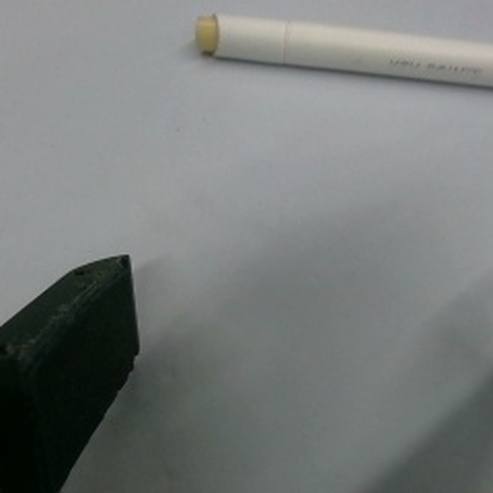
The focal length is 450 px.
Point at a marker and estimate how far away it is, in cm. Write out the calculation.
Pixel: (428, 58)
Edge pixels: (432, 80), (437, 38)
Apparent span = sqrt((437 - 432)^2 + (80 - 38)^2) = 42 px
Actual span: about 1.2 cm
Distance = focal length * actual span / apparent span = 450 * 1.2 / 42 = 12.9 cm
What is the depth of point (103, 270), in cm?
8.3
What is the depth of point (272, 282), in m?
0.12
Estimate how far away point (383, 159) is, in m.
0.13
